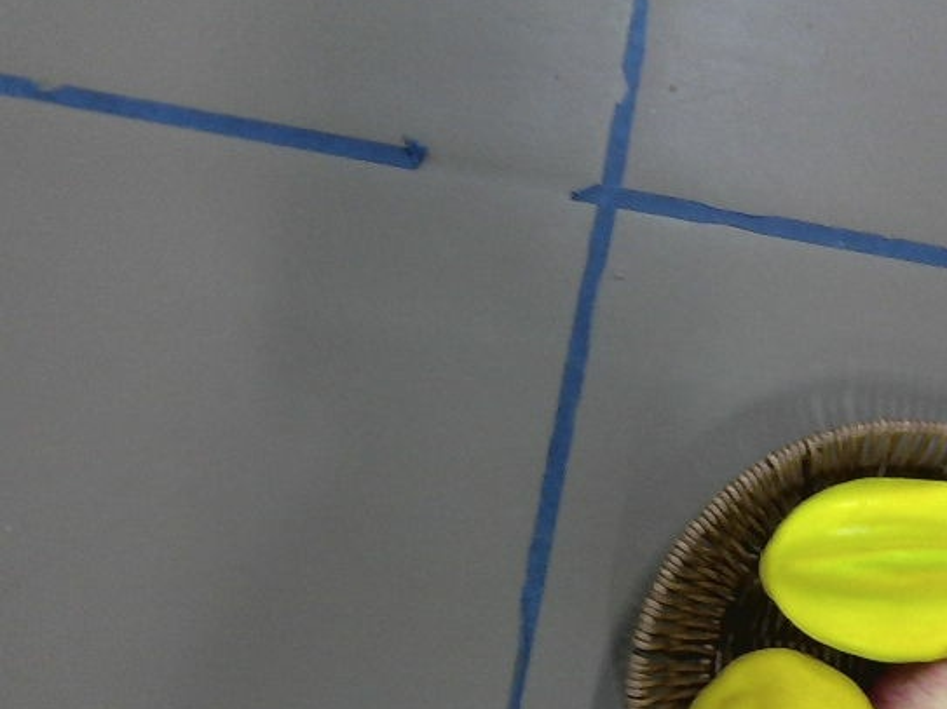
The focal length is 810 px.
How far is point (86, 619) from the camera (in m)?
0.358
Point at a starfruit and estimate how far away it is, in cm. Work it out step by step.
Location: (893, 568)
Endpoints: (894, 478), (894, 661)
Span in the image = 661 - 478 = 183 px
Actual span: about 7.2 cm
Distance from the camera = focal length * actual span / span in the image = 810 * 7.2 / 183 = 31.9 cm
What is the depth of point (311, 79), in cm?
37.8
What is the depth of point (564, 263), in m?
0.378
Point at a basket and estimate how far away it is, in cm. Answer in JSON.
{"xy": [707, 612], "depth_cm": 35.0}
